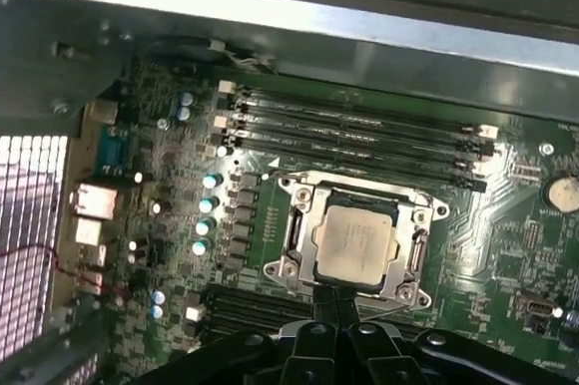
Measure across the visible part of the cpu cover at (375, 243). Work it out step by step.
True size ≈ 8.3 cm
Edge pixels: (286, 227), (425, 253)
Apparent size = √((425 - 286)² + (253 - 227)²) = 141 px
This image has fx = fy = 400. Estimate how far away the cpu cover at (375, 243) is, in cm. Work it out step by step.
Distance = focal length × true size / apparent size = 400 × 8.3 / 141 = 23.5 cm
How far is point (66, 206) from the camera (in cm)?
21.8
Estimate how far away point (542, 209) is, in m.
0.229
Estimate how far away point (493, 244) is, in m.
0.233
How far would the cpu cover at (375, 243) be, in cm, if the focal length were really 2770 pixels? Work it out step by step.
Distance = focal length × true size / apparent size = 2770 × 8.3 / 141 = 163.1 cm
